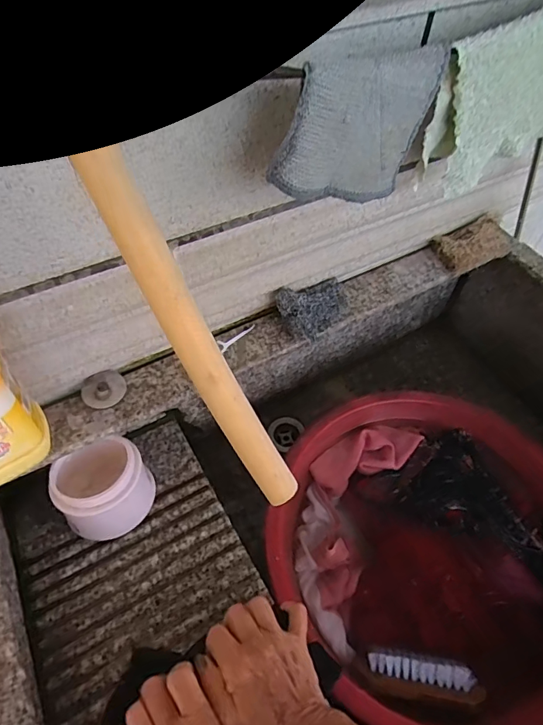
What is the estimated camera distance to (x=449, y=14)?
40.7cm

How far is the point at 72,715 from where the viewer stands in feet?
1.33

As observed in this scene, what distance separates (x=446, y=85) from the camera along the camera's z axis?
385 millimetres

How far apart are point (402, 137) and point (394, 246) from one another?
9.66 inches

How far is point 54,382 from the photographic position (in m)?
0.49

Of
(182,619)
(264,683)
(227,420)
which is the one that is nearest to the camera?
(227,420)

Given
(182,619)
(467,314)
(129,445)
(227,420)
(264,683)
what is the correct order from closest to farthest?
(227,420) → (264,683) → (182,619) → (129,445) → (467,314)

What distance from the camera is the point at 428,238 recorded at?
0.65 meters

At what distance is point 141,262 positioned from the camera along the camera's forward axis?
22.4cm

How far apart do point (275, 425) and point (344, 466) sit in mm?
155

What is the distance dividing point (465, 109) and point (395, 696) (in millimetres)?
560

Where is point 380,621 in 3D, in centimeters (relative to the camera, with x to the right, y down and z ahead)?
(12.5, 29.7, 53.3)

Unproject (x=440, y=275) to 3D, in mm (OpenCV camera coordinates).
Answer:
(229, -118, 629)

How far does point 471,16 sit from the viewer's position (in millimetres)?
418

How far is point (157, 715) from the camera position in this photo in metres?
0.36

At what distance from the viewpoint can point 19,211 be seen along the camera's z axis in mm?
348

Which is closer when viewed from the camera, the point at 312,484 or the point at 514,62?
the point at 514,62

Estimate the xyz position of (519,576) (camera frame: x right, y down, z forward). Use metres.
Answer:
(0.283, 0.244, 0.530)

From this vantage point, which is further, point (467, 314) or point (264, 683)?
point (467, 314)

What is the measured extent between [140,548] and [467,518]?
1.275 ft

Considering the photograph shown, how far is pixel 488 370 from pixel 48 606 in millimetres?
721

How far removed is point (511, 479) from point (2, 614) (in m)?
0.57

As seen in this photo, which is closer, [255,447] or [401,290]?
[255,447]
